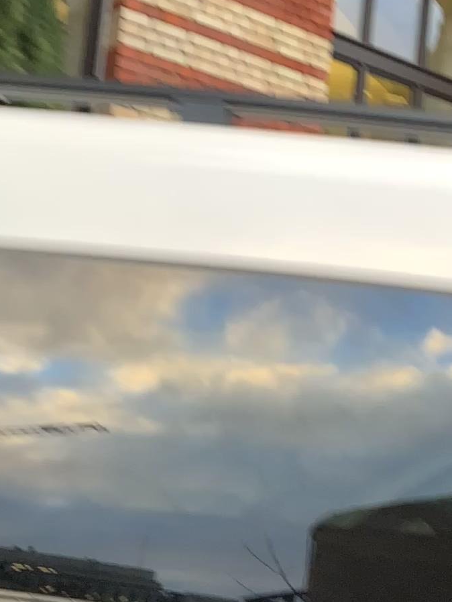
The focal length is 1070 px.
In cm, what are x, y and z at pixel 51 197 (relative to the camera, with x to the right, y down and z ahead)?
(-18, -11, 111)

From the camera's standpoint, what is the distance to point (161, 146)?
3.69 feet

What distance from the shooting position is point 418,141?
1.17m

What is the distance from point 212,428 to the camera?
980mm

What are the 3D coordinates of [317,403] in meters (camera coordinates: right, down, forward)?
(0.09, 0.10, 1.00)

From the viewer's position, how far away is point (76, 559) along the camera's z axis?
95 cm

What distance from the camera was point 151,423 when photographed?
3.21 feet

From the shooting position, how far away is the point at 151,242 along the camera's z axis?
1071 millimetres

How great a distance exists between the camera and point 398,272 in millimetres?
1052

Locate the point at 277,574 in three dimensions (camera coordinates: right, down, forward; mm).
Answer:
(46, 245, 965)

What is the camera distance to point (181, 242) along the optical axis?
3.51 feet

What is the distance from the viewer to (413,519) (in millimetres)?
976
